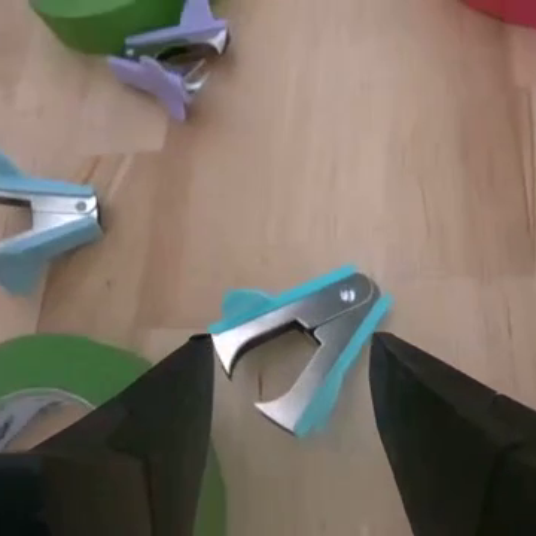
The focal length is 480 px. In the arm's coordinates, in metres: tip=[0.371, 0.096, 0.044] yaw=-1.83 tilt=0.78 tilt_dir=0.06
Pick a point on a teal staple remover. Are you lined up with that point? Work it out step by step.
Teal staple remover: at (337, 301)
Going straight down, the gripper lands at: (326, 381)
Error right in the picture ≈ 0.006 m
Error up in the picture ≈ 0.025 m
Picture right, in the arm's axes = (cos(yaw), sin(yaw)) = (cos(-1.83), sin(-1.83)) = (-0.256, -0.967)
Picture up, in the arm's axes = (-sin(yaw), cos(yaw)) = (0.967, -0.256)
Move = error right · picture right + error up · picture up = 0.006 · (-0.256, -0.967) + 0.025 · (0.967, -0.256) = (0.023, -0.012) m
Target = tip + move = (0.371, 0.096) + (0.023, -0.012) = (0.394, 0.084) m
Length of the move = √(0.023² + (-0.012)²) = 0.026 m
Lined up (within 0.02 m)? 0.026 ≥ 0.02, so no
